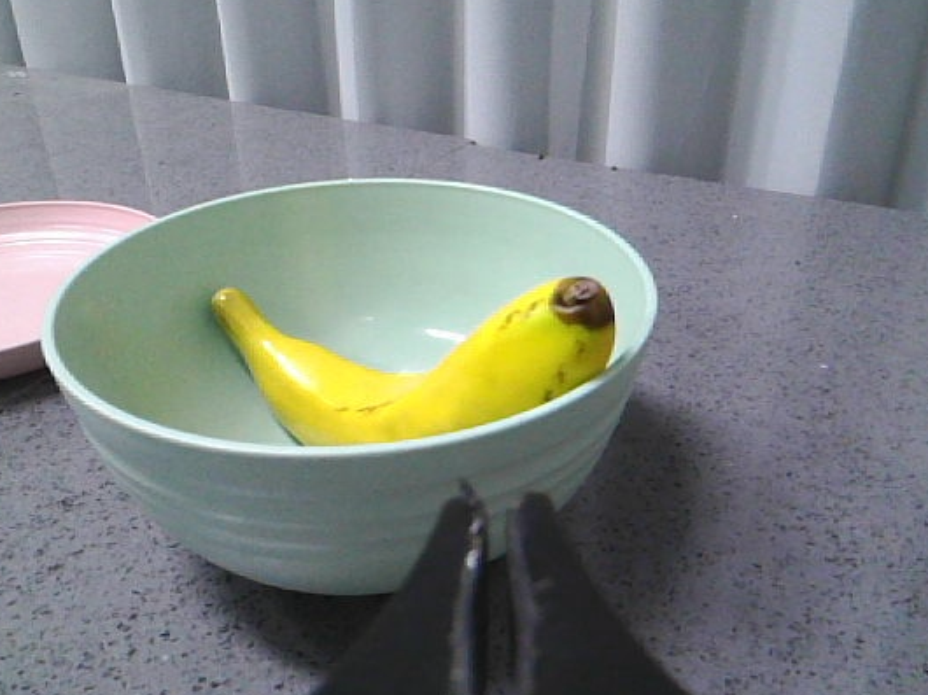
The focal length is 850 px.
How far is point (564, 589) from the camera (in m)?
0.087
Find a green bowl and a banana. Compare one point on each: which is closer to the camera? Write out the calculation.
Green bowl: at (382, 270), depth: about 37.5 cm
Banana: at (545, 342), depth: about 22.7 cm
Depths: 22.7 < 37.5
Closer to the camera: banana
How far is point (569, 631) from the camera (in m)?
0.080
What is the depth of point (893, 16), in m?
0.573
